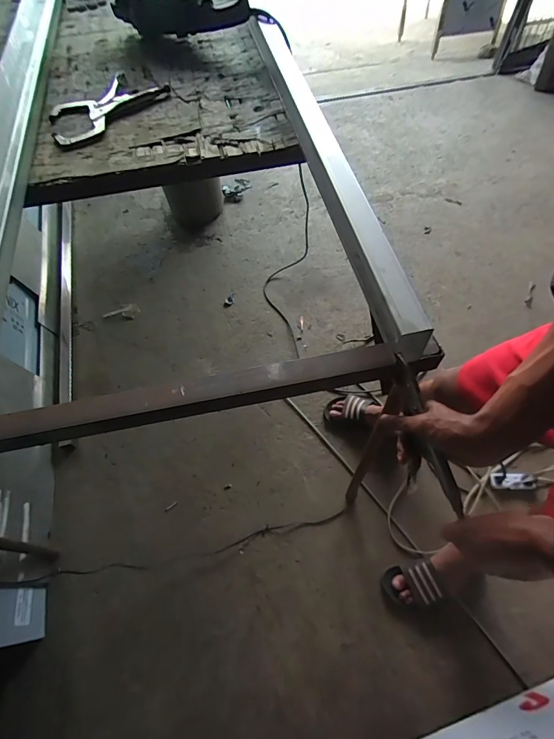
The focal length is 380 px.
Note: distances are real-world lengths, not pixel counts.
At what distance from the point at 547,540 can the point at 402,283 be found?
0.31 meters

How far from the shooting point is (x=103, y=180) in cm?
72.7

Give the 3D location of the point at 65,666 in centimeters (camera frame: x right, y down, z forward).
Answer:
(-54.0, 75.6, 96.3)

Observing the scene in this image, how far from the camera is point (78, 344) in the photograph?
1.43 meters

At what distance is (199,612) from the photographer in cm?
103.6

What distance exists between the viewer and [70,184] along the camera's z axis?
0.72 metres

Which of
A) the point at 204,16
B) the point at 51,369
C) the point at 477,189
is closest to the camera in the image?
the point at 204,16

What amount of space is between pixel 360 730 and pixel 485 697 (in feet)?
0.99

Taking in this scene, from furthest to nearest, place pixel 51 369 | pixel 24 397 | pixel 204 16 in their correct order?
1. pixel 51 369
2. pixel 24 397
3. pixel 204 16

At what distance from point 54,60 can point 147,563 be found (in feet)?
4.45

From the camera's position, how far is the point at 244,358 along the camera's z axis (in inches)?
57.09

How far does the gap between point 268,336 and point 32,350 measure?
33.93 inches

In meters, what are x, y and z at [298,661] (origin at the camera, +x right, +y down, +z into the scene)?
(0.056, 0.754, 0.977)

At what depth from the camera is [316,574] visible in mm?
1090

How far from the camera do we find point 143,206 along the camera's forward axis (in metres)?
1.89

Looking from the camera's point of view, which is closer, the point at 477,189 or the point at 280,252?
the point at 280,252

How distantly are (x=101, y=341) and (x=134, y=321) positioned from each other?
0.496 feet

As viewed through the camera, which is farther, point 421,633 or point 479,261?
point 479,261

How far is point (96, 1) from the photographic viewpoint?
113.7 cm

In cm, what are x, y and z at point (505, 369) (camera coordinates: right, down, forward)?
(37.6, -0.1, 62.2)

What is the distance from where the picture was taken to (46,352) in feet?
4.70

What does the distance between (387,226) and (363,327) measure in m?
0.59

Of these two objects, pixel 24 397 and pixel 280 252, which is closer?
pixel 24 397
